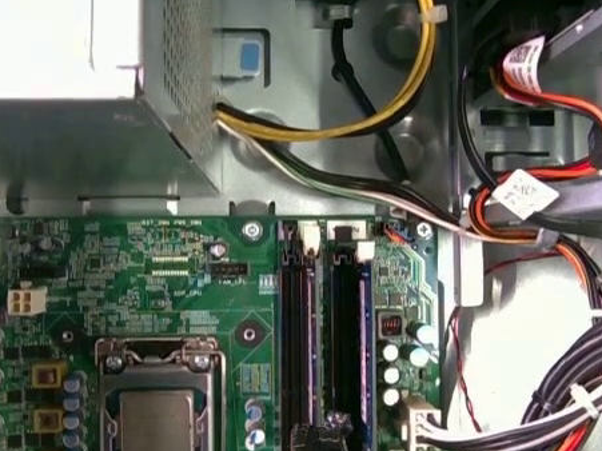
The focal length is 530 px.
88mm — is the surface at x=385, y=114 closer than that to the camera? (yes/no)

No.

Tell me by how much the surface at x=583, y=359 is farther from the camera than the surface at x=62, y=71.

99mm.

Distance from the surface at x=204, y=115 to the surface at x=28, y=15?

94mm.

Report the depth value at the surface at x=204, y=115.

174mm.

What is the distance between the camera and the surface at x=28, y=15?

80mm.

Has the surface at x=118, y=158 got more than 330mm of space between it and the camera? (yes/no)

No.

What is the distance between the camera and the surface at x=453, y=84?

240mm.

